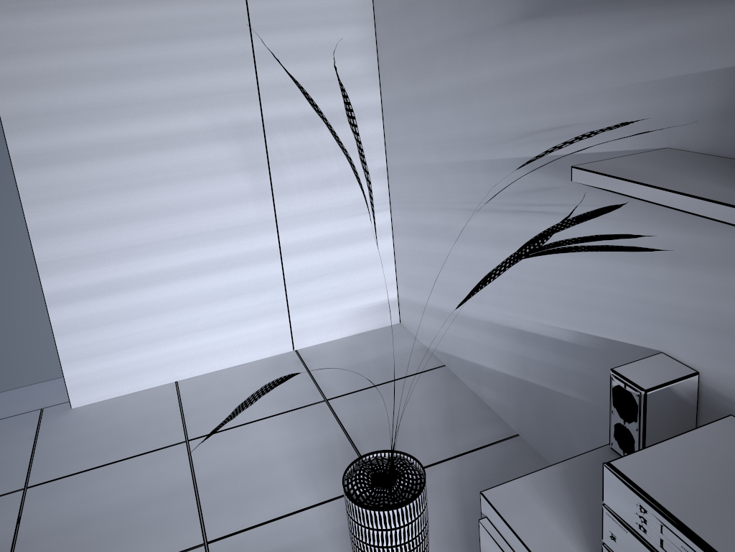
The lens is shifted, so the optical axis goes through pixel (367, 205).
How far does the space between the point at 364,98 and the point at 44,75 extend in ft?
4.63

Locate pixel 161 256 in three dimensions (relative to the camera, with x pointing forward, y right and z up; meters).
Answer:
(2.93, -0.95, -0.24)

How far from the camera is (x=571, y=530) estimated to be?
1.40 metres

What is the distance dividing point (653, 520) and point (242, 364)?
7.86 ft

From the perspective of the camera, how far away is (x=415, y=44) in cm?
269

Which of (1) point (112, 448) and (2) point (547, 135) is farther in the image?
(1) point (112, 448)

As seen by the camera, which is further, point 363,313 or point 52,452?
point 363,313

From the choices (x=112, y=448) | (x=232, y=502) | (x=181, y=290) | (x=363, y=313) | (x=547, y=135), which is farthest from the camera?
(x=363, y=313)

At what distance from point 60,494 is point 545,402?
182 cm

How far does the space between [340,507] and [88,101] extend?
1.90 meters

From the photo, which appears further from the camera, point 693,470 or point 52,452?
point 52,452

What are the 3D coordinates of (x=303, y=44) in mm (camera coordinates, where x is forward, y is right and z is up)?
(2954, -297, 749)

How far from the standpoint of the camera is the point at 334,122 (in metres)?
3.09

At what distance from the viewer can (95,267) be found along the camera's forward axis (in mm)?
2834

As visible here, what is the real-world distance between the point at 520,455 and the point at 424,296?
0.94 m

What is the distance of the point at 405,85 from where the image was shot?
2850 millimetres

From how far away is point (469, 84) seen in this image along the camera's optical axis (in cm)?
232

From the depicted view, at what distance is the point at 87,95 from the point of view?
105 inches

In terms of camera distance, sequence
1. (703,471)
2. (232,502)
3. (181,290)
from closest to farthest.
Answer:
(703,471) → (232,502) → (181,290)

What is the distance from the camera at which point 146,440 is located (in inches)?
104

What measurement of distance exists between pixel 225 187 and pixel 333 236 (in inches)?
23.9

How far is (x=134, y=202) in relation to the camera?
9.29 ft

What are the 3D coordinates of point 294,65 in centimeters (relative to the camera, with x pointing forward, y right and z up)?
(296, -34, 66)
